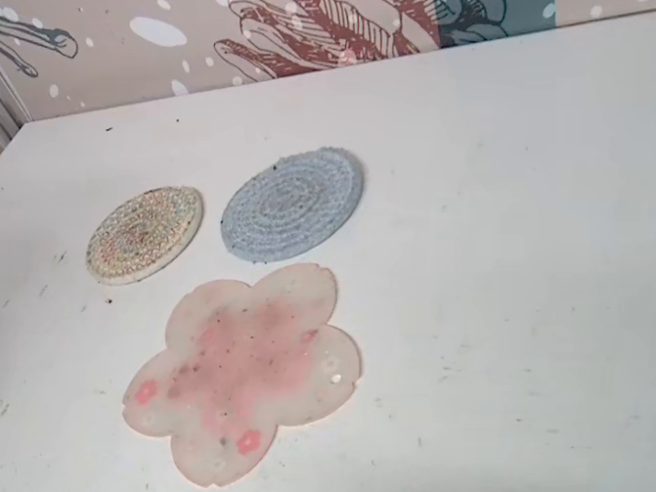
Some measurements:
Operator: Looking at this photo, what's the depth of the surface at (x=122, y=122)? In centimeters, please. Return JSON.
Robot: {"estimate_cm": 69.4}
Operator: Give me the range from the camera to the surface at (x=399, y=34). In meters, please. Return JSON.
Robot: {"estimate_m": 0.617}
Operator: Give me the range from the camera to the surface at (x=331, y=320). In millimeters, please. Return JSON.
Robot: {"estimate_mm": 405}
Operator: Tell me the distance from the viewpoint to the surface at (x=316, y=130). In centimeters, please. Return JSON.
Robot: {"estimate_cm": 55.3}
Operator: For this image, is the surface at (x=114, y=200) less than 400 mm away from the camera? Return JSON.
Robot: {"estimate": false}
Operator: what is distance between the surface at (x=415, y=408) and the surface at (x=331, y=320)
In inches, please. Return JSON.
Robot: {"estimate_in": 3.2}
